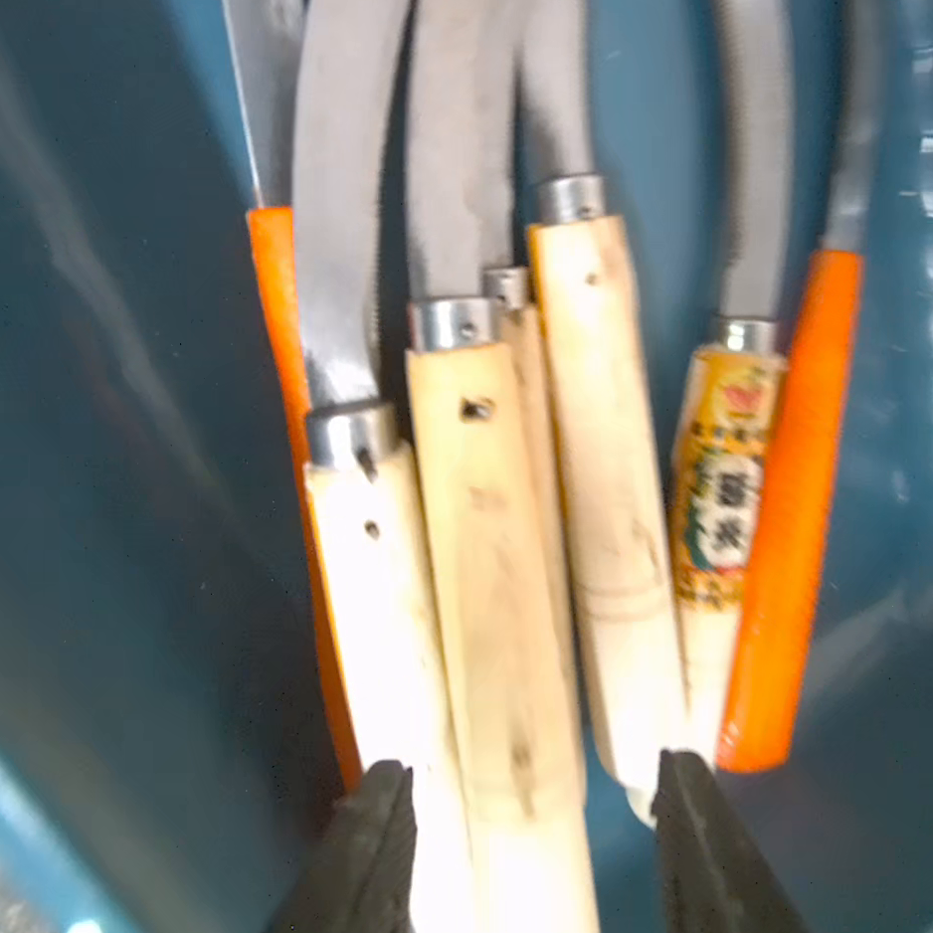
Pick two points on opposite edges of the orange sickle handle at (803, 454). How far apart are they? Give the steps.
Physical span: about 14.2 cm
Endpoints: (751, 771), (837, 251)
Span in pixels = sqrt((837 - 751)^2 + (771 - 251)^2) = 527 px
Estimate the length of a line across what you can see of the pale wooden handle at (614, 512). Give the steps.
Physical span: about 2.2 cm
Endpoints: (566, 518), (662, 507)
Span in pixels = sqrt((662 - 566)^2 + (518 - 507)^2) = 97 px
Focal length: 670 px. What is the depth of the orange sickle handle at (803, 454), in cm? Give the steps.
Depth = focal length * physical span / span in pixels = 670 * 14.2 / 527 = 18.1 cm
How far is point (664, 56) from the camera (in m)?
0.158
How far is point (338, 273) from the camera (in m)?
0.119
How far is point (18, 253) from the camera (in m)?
0.109
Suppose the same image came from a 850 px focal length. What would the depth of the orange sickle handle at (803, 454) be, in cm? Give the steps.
Depth = focal length * physical span / span in pixels = 850 * 14.2 / 527 = 22.9 cm
